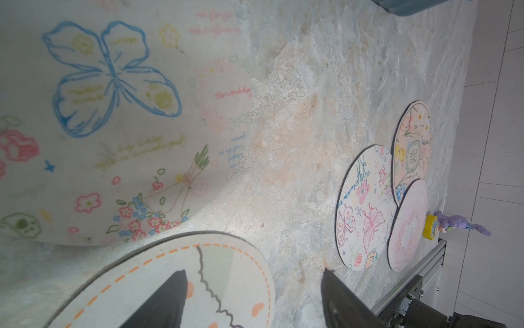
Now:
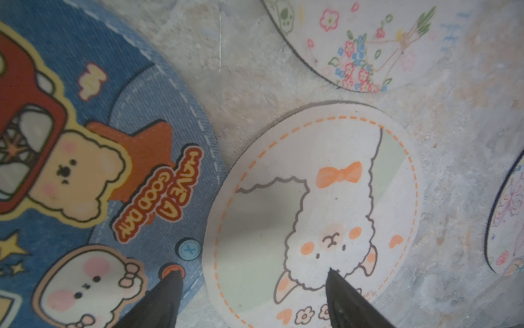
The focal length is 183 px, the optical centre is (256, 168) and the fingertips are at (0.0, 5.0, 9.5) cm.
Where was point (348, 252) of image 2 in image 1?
out of view
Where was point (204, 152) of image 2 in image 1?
out of view
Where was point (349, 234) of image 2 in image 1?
out of view
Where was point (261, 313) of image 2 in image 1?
out of view
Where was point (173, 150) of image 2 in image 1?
out of view
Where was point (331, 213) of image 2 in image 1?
out of view
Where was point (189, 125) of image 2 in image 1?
out of view
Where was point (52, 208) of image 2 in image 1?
out of view
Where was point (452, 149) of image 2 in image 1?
[279, 219]
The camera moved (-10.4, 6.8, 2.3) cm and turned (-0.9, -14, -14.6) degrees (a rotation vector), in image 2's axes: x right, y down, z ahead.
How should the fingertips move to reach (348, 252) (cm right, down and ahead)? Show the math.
Same point in image 1: out of view, so can't triangulate
Depth by eye ≈ 14.4 cm
Right of the camera ≈ 7.2 cm
Down from the camera ≈ 6.2 cm
Offset = (right, down, depth) - fingertips = (7.2, 6.2, 14.4) - (0.0, 5.0, 9.5) = (7.2, 1.2, 4.9) cm
Would closing now pinch that exact spot? no
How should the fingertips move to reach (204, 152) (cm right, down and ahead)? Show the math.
Same point in image 1: out of view, so can't triangulate
Depth by eye ≈ 9.6 cm
Right of the camera = (x - centre x) * depth / focal length = (204 - 256) * 9.6 / 183 = -2.7 cm
Down from the camera = (y - centre y) * depth / focal length = (152 - 168) * 9.6 / 183 = -0.8 cm
Offset = (right, down, depth) - fingertips = (-2.7, -0.8, 9.6) - (0.0, 5.0, 9.5) = (-2.7, -5.8, 0.1) cm
Would closing now pinch that exact spot? no
